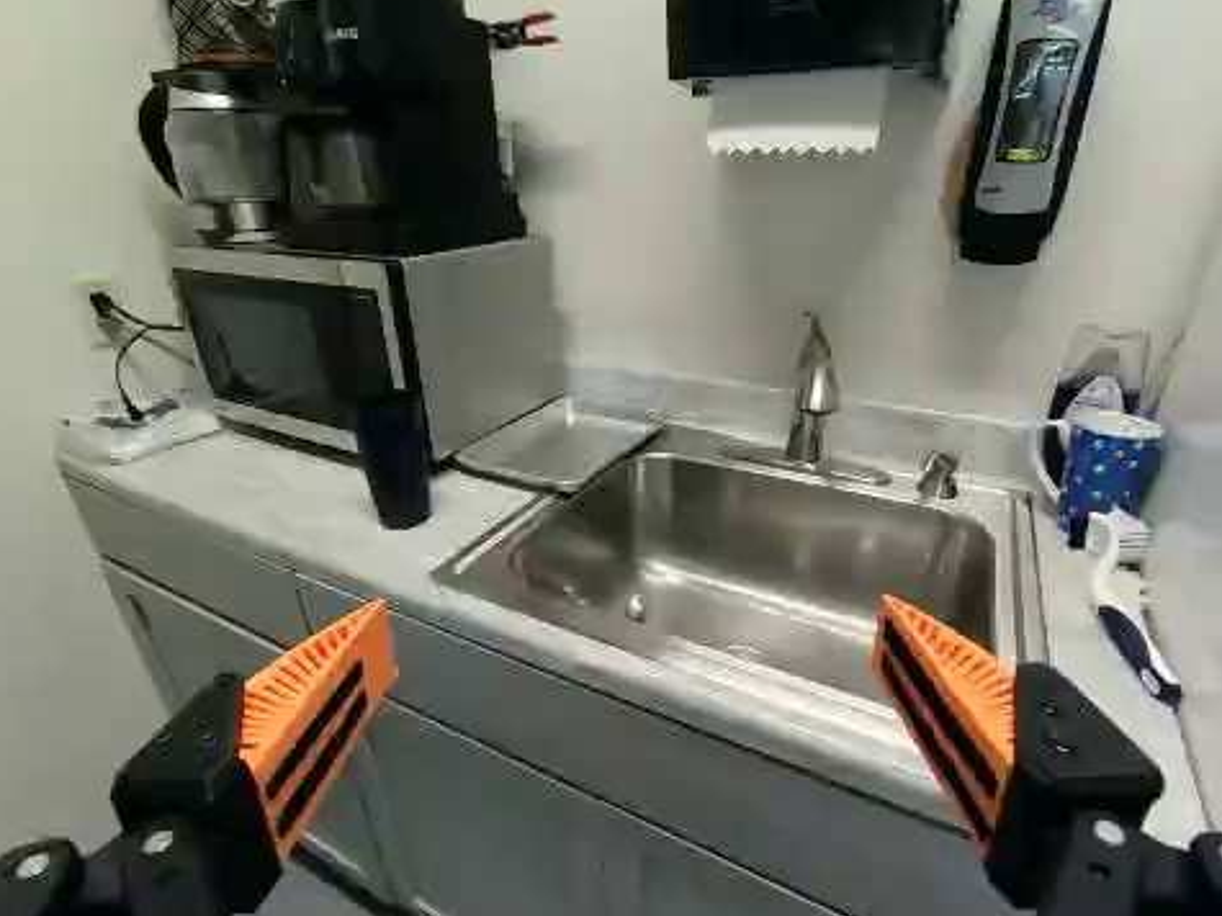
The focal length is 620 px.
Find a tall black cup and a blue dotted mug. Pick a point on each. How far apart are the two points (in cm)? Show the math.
Tall black cup: pixel (389, 423), depth ≈ 75.7 cm
Blue dotted mug: pixel (1115, 448), depth ≈ 70.0 cm
Gap in the image plane ≈ 85.4 cm
Depth gap = 75.7 - 70.0 = 5.7 cm
Distance = sqrt(gap in the image plane^2 + depth gap^2) = sqrt(85.4^2 + 5.7^2) = 85.6 cm
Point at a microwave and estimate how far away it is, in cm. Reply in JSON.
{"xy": [304, 335], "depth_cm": 89.6}
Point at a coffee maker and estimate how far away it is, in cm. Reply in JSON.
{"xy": [351, 142], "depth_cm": 89.1}
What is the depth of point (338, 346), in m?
0.87
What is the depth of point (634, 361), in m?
1.15
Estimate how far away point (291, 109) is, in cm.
85.8
